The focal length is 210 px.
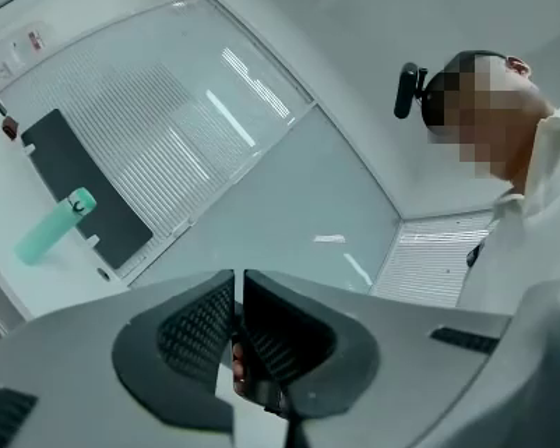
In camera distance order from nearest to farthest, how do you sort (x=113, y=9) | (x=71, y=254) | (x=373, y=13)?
(x=71, y=254) → (x=113, y=9) → (x=373, y=13)

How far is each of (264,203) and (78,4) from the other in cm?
223.7

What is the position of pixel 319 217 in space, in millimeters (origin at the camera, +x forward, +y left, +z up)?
(1343, -244, 40)

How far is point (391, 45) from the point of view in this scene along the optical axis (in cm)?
149.5

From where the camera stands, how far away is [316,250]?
1328 mm

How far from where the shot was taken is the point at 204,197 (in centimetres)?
99.1

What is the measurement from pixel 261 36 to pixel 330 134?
889mm

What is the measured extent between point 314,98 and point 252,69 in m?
0.501

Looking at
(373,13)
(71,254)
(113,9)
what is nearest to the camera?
(71,254)

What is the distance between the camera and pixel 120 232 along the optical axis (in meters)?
0.775

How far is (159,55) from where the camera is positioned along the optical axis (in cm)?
82.6

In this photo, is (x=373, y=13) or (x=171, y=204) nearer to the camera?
(x=171, y=204)

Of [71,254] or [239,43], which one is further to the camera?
[239,43]

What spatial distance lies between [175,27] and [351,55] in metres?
1.569

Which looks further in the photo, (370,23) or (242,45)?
(370,23)

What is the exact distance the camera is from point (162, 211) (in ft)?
2.922

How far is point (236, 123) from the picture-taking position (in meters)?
1.075

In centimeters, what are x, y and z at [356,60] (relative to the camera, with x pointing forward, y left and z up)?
(157.3, -79.1, 146.1)

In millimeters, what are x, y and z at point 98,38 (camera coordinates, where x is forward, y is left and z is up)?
(617, 1030, 1021)

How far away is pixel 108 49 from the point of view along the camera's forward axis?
0.664 meters

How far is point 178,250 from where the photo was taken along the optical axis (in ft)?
3.055

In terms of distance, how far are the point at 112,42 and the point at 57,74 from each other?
376 millimetres

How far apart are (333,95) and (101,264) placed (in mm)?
1819
